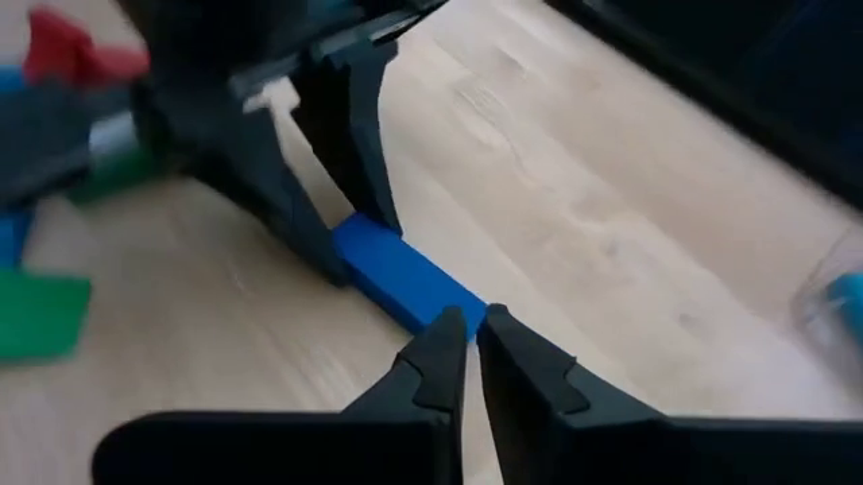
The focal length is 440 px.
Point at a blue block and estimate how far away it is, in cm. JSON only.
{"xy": [397, 276], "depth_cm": 17.6}
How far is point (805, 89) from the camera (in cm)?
39.8
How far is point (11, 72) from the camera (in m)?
0.217
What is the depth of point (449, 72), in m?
0.304
